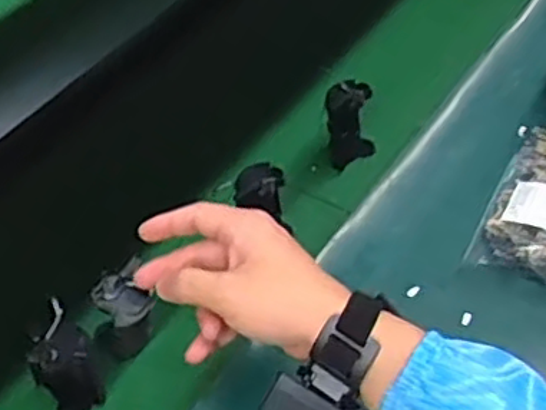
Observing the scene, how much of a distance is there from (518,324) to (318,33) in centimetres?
99.3

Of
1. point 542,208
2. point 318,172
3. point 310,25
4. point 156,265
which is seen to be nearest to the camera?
point 156,265

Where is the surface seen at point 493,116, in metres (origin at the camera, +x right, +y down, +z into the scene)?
(0.204, -0.082, 0.762)

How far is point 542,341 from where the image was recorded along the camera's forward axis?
2.026 ft

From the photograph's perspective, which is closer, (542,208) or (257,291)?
(257,291)

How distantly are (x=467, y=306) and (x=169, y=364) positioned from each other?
230 mm

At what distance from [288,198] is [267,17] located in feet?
2.707

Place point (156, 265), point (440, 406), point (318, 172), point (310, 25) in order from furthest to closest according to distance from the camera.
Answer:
1. point (310, 25)
2. point (318, 172)
3. point (156, 265)
4. point (440, 406)

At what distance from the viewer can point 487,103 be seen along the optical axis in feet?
2.522

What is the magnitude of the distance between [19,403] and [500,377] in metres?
0.342

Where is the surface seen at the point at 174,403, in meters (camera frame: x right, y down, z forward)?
(-0.070, 0.141, 0.596)

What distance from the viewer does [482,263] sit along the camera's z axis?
25.20 inches

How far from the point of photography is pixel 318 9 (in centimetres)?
147.8

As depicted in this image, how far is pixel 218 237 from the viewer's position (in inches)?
21.85

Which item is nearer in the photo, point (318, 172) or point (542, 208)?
point (542, 208)

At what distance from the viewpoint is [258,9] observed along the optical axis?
145.6 cm

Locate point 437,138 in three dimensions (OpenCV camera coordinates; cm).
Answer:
(14.9, -6.0, 74.6)

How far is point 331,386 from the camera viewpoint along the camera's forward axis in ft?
1.674

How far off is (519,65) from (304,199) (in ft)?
0.844

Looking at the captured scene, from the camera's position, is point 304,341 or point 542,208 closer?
point 304,341

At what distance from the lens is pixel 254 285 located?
0.501 m

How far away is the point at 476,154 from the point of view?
73.4cm
